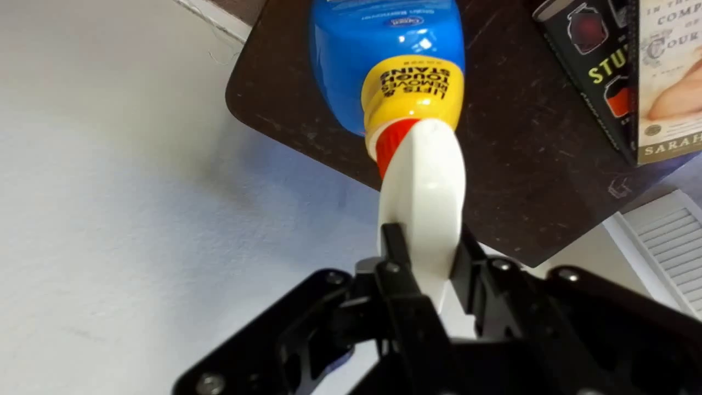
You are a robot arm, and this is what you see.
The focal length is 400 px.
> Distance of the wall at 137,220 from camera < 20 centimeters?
No.
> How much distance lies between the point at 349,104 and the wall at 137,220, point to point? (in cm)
43 centimeters.
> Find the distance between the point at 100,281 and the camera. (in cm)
48 centimeters.
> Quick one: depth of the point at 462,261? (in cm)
15 centimeters.
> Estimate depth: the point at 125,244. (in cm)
52 centimeters.
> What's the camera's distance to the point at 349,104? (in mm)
254 millimeters.
